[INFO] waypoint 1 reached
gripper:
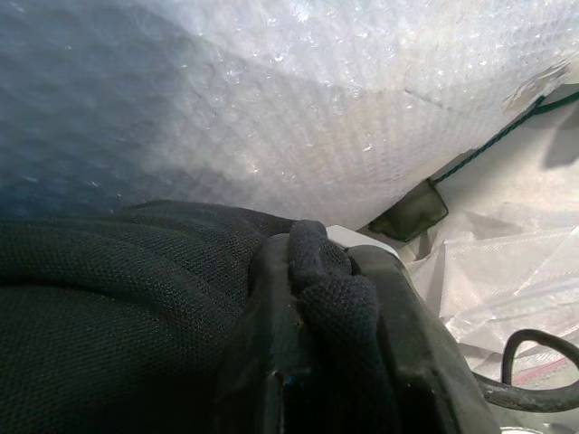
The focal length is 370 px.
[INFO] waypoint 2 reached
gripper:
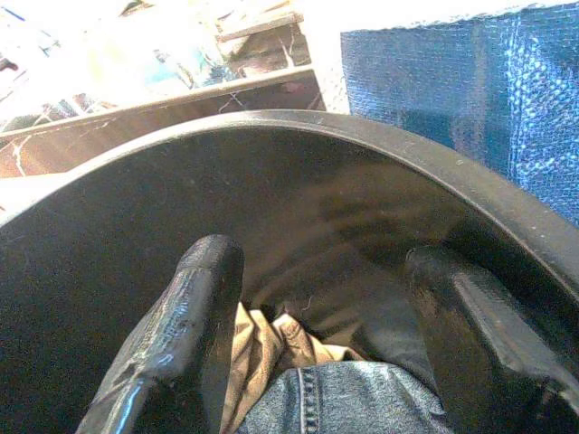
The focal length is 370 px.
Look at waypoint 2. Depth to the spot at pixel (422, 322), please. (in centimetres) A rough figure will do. About 10 centimetres.
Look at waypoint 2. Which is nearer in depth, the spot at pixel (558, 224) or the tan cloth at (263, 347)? The spot at pixel (558, 224).
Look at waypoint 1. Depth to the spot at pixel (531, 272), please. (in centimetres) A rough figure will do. About 39 centimetres.
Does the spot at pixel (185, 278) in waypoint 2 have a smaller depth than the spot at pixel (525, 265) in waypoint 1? Yep.
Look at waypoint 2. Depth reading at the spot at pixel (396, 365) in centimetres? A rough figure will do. About 27 centimetres.
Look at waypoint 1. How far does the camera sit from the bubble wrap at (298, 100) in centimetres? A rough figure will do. About 13 centimetres.
